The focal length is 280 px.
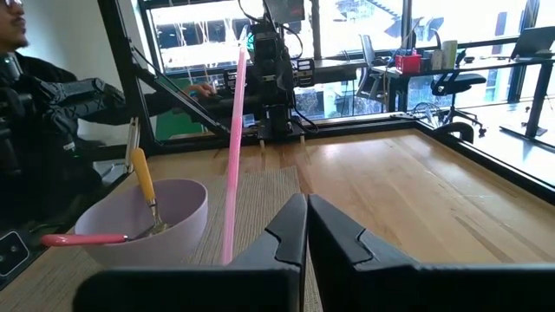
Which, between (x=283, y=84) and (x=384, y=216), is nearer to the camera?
(x=384, y=216)

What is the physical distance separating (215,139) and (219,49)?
2821mm

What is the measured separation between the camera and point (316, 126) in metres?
0.822

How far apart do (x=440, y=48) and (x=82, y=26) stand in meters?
2.978

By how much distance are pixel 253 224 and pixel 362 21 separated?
3.464m

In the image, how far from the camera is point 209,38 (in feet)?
10.746

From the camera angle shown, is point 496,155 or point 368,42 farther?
point 368,42

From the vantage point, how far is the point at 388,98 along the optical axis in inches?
113.85

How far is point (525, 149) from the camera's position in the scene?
2.537 m

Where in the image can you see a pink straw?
(231, 148)

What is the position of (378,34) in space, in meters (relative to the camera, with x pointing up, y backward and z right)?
(1.461, -3.306, 1.161)

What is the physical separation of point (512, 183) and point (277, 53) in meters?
0.480

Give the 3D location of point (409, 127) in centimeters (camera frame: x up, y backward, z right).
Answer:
(8.4, -80.6, 37.3)

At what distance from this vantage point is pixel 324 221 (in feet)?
0.262

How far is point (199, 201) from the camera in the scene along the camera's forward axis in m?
0.389

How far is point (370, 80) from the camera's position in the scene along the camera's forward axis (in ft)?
10.250

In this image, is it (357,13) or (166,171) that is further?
(357,13)

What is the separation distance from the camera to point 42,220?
495 millimetres
